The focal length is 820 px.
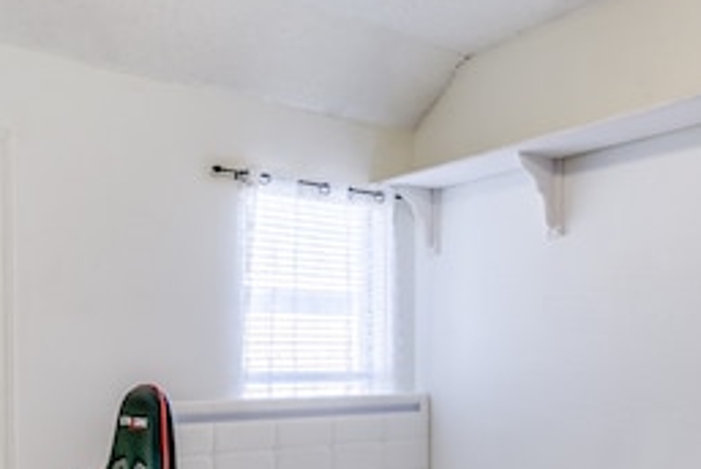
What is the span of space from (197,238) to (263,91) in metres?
0.74

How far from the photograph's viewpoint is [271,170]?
3899mm

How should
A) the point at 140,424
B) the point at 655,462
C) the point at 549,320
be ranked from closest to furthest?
the point at 140,424
the point at 655,462
the point at 549,320

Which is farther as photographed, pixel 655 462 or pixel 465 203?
pixel 465 203

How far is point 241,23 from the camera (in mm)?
3557

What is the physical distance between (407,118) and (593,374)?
1701 millimetres

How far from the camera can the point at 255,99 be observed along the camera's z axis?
3898 millimetres

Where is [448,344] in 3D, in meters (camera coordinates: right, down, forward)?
(0.50, 0.57, 4.07)

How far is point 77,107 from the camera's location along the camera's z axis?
348 cm

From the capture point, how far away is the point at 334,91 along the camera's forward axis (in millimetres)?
3972

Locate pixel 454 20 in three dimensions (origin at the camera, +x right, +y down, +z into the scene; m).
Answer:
(0.46, -0.89, 3.65)

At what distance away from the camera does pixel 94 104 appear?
3.51 meters

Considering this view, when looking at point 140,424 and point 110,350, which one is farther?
point 110,350

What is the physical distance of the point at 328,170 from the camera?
4.06 metres

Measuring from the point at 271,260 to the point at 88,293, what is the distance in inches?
32.6

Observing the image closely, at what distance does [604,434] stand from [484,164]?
4.27 feet

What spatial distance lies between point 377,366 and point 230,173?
3.89 feet

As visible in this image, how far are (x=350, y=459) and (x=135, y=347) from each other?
112 centimetres

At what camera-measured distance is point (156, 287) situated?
3.53 metres

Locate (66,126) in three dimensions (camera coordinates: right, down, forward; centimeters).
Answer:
(-109, -39, 344)

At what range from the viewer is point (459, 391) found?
3964mm

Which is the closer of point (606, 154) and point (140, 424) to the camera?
point (140, 424)

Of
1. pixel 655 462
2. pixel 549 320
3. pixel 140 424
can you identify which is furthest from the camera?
pixel 549 320
